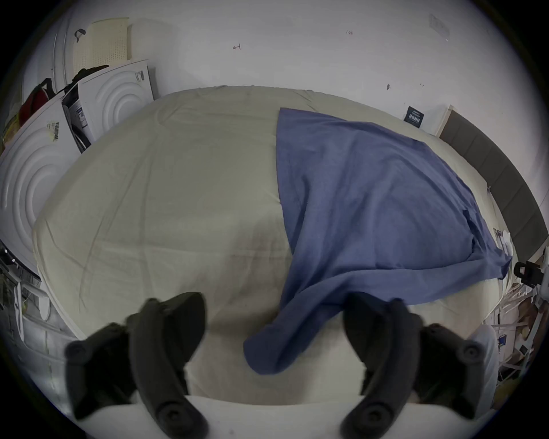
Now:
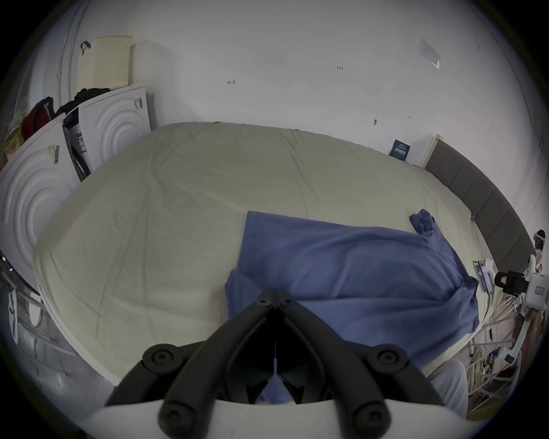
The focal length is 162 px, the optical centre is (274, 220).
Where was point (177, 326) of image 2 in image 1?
[182, 265]
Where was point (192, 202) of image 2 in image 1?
[206, 136]
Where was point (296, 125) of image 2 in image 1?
[307, 86]
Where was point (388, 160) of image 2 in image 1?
[403, 125]
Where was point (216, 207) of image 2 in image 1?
[233, 138]
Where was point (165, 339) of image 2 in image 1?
[159, 288]
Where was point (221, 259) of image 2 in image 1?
[244, 181]
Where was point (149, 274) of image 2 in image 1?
[150, 207]
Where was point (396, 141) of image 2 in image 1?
[410, 108]
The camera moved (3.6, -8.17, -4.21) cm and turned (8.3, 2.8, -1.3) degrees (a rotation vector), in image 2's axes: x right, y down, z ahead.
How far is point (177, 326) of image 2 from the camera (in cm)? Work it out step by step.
Same point in image 1: (182, 265)
Lens distortion: too large to triangulate
Estimated depth ≈ 15.8 cm
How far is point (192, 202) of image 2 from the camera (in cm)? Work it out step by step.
Same point in image 1: (206, 136)
Lens distortion: too large to triangulate
Estimated depth ≈ 31.5 cm
